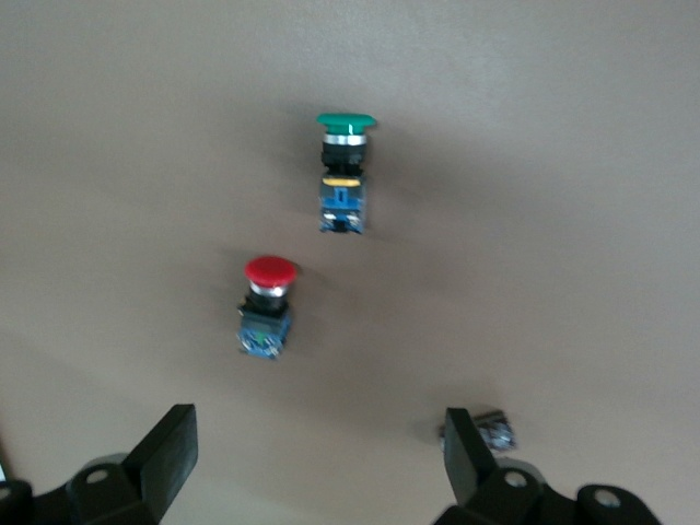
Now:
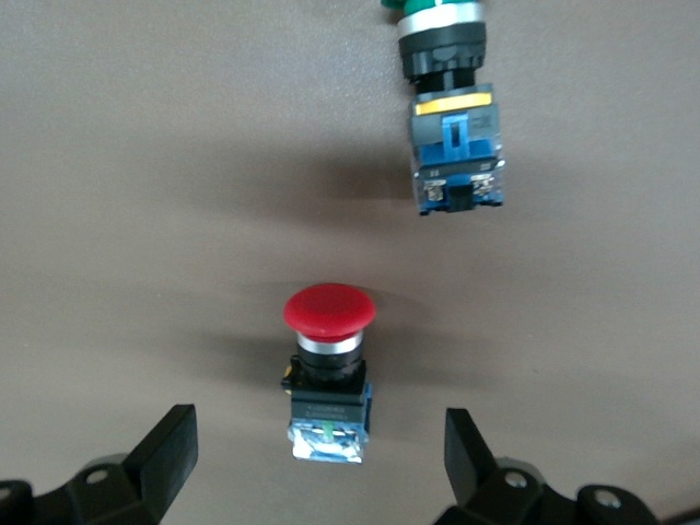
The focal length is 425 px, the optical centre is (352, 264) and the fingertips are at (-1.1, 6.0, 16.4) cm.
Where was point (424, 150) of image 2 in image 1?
[325, 200]
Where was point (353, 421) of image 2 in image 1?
[274, 335]
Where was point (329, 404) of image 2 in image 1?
[262, 323]
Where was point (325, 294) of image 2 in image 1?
[268, 262]
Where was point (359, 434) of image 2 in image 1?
[276, 343]
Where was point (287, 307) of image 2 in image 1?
[246, 266]
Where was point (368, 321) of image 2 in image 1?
[291, 281]
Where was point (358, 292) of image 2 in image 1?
[288, 264]
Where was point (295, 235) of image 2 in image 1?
[257, 226]
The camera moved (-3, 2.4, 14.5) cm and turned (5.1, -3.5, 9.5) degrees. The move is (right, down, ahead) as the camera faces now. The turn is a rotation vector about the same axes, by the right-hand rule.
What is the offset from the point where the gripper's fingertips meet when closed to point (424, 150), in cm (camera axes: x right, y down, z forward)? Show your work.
Match in image 1: (325, 200)
Lens distortion: small
With the camera's turn undone = (325, 200) rotated by (-5.1, 3.5, -9.5) degrees = (344, 241)
Parallax in y = 241 - 150 = 91 px
Pixels from centre = 241 - 264 = -23 px
Depth = (focal length * move down - pixels from centre * move ahead) / parallax = (425 * 2.4 - (-23) * 14.5) / 91 = (1020 - (-333.5)) / 91 = 1353.5 / 91 = 14.9 cm
Right of the camera = (x - centre x) * depth / focal length = (424 - 352) * 14.9 / 425 = 2.5 cm
Down from the camera = (y - centre y) * depth / focal length = (150 - 264) * 14.9 / 425 = -4.0 cm
From the fingertips = (right, down, depth) - fingertips = (2.5, -4.0, 14.9) - (-1.1, 6.0, 16.4) = (3.6, -10.0, -1.5) cm
Would closing now pinch that exact spot? no
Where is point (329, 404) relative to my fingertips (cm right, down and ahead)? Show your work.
Match in image 1: (262, 323)
Lens distortion: small
With the camera's turn undone = (262, 323) rotated by (-5.1, 3.5, -9.5) degrees = (301, 373)
Parallax in y = 373 - 404 = -31 px
Pixels from centre = 373 - 264 = 109 px
Depth = (focal length * move down - pixels from centre * move ahead) / parallax = (425 * 2.4 - 109 * 14.5) / (-31) = (1020 - 1580.5) / (-31) = -560.5 / (-31) = 18.1 cm
Right of the camera = (x - centre x) * depth / focal length = (329 - 352) * 18.1 / 425 = -1.0 cm
Down from the camera = (y - centre y) * depth / focal length = (404 - 264) * 18.1 / 425 = 6.0 cm
From the fingertips = (right, down, depth) - fingertips = (-1.0, 6.0, 18.1) - (-1.1, 6.0, 16.4) = (0.1, 0.0, 1.7) cm
Would closing now pinch that exact spot? no
